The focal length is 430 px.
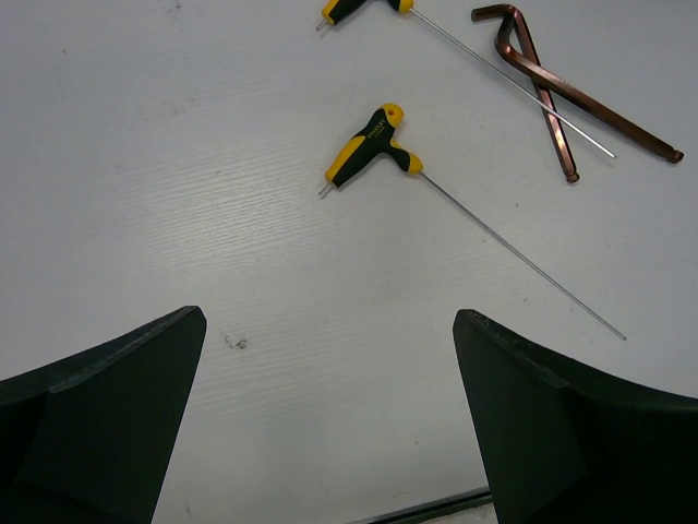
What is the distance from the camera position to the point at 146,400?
0.108 m

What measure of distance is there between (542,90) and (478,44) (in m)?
0.064

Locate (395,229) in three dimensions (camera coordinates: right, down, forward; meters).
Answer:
(0.038, -0.029, 0.320)

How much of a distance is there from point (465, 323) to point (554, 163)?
0.250 m

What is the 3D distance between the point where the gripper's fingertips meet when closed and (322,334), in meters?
0.161

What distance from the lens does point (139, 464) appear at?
105 millimetres

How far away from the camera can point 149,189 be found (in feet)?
1.042

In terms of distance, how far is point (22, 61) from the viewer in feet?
1.076

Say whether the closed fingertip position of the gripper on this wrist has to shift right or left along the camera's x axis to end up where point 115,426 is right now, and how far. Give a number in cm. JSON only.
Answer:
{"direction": "left", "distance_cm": 4.6}

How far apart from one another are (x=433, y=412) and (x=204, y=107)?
285 mm

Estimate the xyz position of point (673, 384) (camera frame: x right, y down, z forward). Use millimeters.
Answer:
(243, 85, 311)

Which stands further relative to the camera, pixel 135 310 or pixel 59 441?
pixel 135 310

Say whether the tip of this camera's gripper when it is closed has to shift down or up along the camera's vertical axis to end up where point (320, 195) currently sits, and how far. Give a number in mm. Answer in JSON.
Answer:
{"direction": "up", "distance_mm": 72}

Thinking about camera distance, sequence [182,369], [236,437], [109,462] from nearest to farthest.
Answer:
1. [109,462]
2. [182,369]
3. [236,437]

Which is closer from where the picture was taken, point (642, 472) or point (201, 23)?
point (642, 472)

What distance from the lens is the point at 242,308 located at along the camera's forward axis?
30.8cm

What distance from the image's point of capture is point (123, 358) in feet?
0.320

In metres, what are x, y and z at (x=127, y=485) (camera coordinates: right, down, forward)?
(-0.051, 0.051, 0.099)

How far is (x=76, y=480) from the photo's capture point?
0.081m

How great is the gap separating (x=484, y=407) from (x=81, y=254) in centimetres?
30.4

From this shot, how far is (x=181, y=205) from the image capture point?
0.317 m

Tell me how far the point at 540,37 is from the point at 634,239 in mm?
179

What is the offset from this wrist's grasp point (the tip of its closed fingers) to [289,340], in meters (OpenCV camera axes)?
(-0.034, 0.034, 0.157)

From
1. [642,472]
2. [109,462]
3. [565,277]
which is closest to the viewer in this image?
[642,472]

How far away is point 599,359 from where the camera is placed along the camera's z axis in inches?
12.28

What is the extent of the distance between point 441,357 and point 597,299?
12.7cm

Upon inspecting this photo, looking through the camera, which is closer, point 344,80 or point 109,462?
point 109,462
